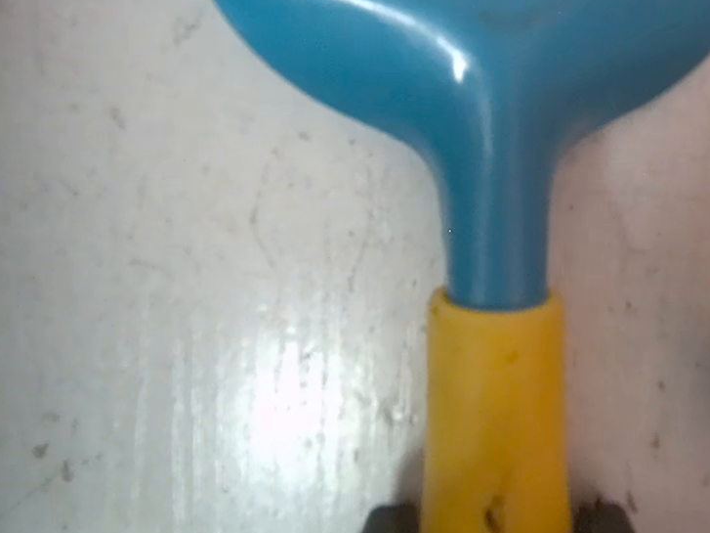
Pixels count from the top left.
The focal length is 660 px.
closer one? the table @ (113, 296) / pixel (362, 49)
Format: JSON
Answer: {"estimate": "pixel (362, 49)"}
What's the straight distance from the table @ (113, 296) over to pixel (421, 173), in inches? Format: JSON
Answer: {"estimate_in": 1.9}
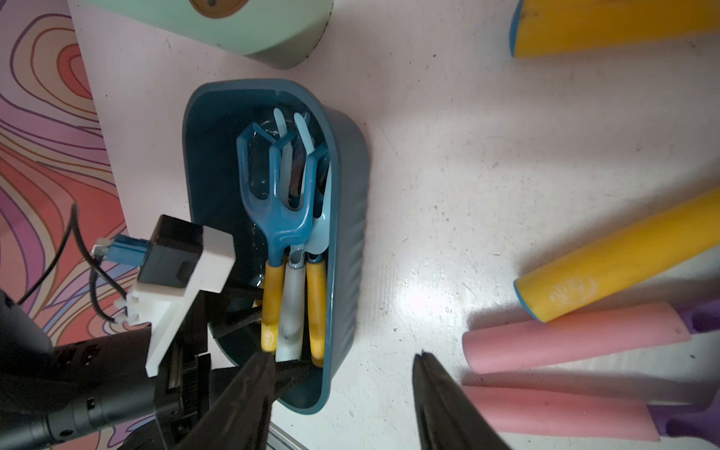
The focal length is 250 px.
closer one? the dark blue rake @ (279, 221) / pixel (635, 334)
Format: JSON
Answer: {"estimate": "pixel (635, 334)"}
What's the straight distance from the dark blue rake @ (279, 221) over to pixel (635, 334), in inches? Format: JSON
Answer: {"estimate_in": 9.1}
